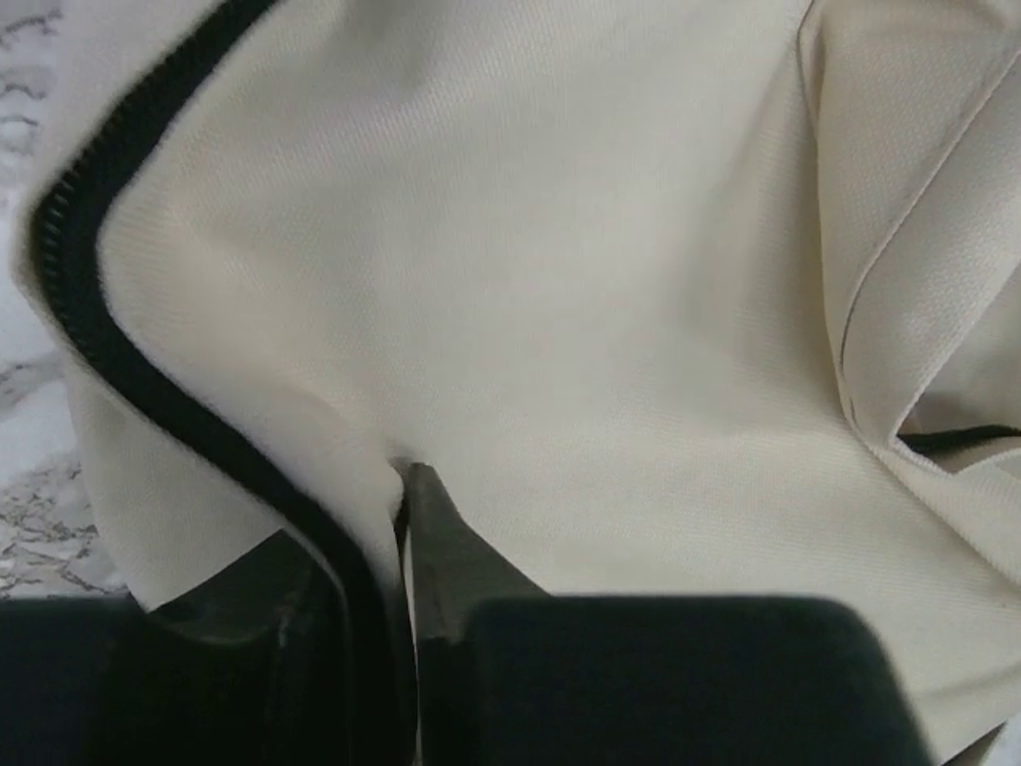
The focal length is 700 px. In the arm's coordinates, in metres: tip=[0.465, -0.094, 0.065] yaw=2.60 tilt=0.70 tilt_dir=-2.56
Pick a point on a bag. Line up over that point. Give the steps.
Bag: pixel (636, 256)
Going straight down, the gripper lands at: (376, 468)
Offset right in the image ≈ 0.070 m
Offset up in the image ≈ 0.046 m
Image right, in the arm's axes = (cos(yaw), sin(yaw)) = (cos(2.60), sin(2.60)) = (-0.857, 0.516)
Image up, in the arm's axes = (-sin(yaw), cos(yaw)) = (-0.516, -0.857)
Move = offset right × image right + offset up × image up = 0.070 × (-0.857, 0.516) + 0.046 × (-0.516, -0.857) = (-0.084, -0.003) m
Goal = tip + move = (0.465, -0.094) + (-0.084, -0.003) = (0.381, -0.097) m
Distance to move = √((-0.084)² + (-0.003)²) = 0.084 m
Already lined up (within 0.02 m)? 0.084 ≥ 0.02, so no
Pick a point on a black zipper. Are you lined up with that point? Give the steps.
Black zipper: pixel (76, 203)
Going straight down, the gripper lands at: (376, 468)
Offset right in the image ≈ -0.058 m
Offset up in the image ≈ 0.057 m
Image right, in the arm's axes = (cos(yaw), sin(yaw)) = (cos(2.60), sin(2.60)) = (-0.857, 0.516)
Image up, in the arm's axes = (-sin(yaw), cos(yaw)) = (-0.516, -0.857)
Move = offset right × image right + offset up × image up = -0.058 × (-0.857, 0.516) + 0.057 × (-0.516, -0.857) = (0.020, -0.079) m
Goal = tip + move = (0.465, -0.094) + (0.020, -0.079) = (0.485, -0.173) m
Distance to move = √(0.020² + (-0.079)²) = 0.081 m
Lined up (within 0.02 m)? 0.081 ≥ 0.02, so no
